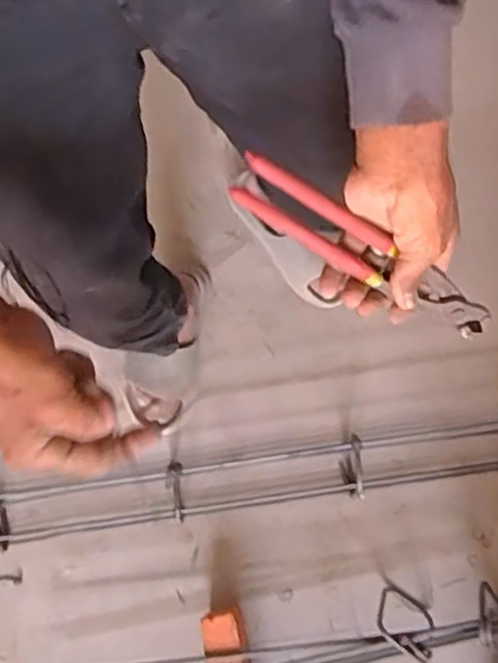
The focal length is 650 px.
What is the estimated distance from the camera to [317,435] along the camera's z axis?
40.15 inches

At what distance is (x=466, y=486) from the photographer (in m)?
0.991

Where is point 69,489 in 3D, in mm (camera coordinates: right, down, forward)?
(-277, 246, 1006)

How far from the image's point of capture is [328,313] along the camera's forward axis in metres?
1.081

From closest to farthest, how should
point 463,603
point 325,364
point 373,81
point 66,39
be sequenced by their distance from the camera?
point 373,81, point 66,39, point 463,603, point 325,364

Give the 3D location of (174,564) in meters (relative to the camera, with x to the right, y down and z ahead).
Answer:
(-0.111, 0.350, 0.961)

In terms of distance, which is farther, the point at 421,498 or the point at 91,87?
the point at 421,498

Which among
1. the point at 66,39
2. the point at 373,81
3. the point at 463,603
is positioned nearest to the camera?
the point at 373,81

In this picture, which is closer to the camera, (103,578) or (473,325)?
(473,325)

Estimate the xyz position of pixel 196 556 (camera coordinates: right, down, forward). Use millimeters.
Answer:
(-78, 339, 961)

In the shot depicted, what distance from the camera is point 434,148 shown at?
40.1cm

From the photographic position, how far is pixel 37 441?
404mm

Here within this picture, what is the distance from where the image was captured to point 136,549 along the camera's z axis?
0.974 metres

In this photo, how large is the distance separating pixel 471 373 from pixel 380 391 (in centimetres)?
15.2

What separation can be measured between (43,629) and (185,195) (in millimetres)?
720

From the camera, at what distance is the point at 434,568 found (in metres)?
0.946

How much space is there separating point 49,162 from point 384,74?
27.3 cm

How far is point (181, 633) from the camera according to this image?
92.2 cm

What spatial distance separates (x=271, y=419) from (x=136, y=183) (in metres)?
0.518

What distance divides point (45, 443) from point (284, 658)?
68.1 centimetres

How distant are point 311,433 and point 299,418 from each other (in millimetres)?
31

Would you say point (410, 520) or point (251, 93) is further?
point (410, 520)

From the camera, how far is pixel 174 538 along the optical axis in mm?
968
